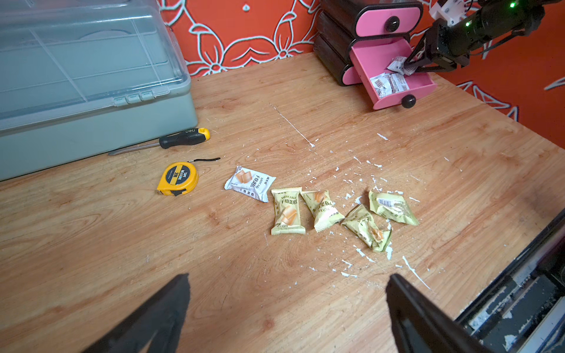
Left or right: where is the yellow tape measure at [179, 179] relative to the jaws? To grasp the yellow tape measure at [179, 179], the jaws have to slide left.
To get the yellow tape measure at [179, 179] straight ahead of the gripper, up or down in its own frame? To aim directly at the yellow tape measure at [179, 179], the end effector must shift, in its own frame, down.
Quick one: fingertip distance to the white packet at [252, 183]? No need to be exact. From the end effector fingertips to the white packet at [252, 183] it is 10 in.
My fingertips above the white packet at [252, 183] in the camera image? No.
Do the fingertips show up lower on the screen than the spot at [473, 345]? No.
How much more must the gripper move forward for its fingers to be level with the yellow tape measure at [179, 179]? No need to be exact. Moving straight along its axis, the tool tip reaches the level of the yellow tape measure at [179, 179] after 9 in.
